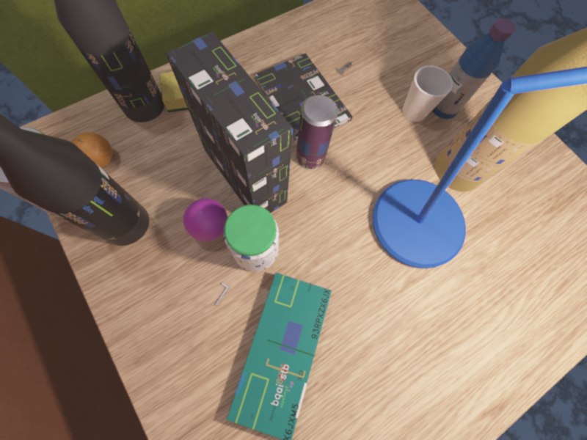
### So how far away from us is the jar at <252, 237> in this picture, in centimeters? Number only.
39.9

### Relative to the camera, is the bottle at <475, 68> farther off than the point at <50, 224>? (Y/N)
N

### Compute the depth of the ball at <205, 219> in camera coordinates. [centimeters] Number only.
45.8

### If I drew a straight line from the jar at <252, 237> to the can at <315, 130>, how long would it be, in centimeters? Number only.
17.9

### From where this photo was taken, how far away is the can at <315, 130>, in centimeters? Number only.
45.2

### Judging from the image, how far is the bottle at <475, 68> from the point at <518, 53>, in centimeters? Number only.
141.5

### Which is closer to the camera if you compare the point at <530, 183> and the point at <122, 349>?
point at <122, 349>

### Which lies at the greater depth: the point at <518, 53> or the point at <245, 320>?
point at <518, 53>

